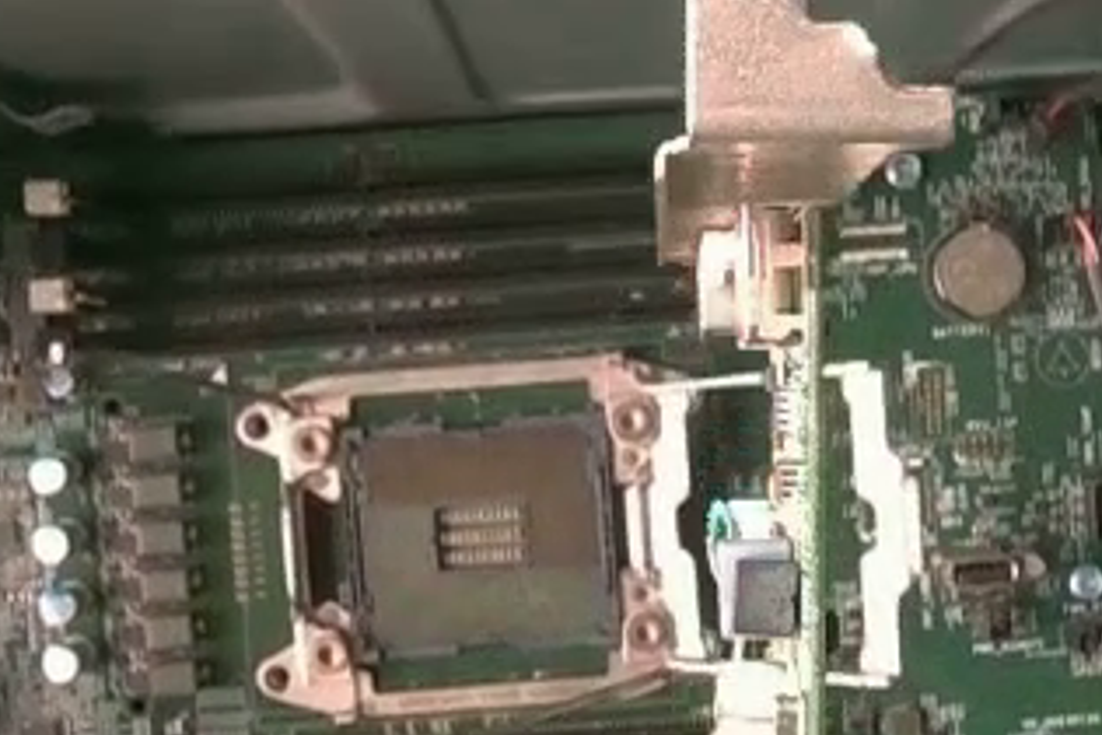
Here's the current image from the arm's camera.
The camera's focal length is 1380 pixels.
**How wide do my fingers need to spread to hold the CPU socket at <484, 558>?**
0.084 metres

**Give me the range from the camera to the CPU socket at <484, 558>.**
0.304 metres

